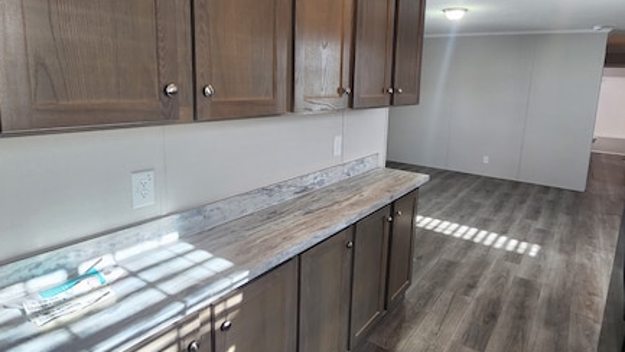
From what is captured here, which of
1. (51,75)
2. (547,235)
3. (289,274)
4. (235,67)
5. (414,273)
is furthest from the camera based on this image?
(547,235)

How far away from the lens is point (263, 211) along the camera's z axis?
6.07 feet

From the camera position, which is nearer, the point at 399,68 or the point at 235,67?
the point at 235,67

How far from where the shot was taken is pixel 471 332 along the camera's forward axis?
8.05 feet

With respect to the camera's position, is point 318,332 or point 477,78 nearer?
point 318,332

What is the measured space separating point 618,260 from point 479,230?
6.66 ft

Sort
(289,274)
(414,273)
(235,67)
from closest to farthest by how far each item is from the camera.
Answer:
1. (235,67)
2. (289,274)
3. (414,273)

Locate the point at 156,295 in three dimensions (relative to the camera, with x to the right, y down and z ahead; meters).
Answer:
(-0.44, 0.34, 1.16)

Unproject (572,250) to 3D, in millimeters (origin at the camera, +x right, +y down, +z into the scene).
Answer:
(2544, 718, 3578)

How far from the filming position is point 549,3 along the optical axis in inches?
134

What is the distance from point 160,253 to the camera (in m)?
1.41

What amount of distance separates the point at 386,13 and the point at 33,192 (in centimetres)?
176

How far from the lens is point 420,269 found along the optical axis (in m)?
3.22

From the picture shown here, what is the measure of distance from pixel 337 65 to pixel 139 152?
3.02ft

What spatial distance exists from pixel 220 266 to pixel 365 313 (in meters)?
1.17

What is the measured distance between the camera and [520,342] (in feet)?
7.76

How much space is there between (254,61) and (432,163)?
5.79 meters

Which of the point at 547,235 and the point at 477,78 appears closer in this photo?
the point at 547,235

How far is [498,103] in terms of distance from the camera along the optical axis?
5677 millimetres

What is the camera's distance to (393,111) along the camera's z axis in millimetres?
6606

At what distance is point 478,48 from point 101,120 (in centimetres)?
598

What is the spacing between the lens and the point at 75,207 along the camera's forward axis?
1245mm

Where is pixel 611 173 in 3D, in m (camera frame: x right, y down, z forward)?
(5.49, -0.05, 6.55)
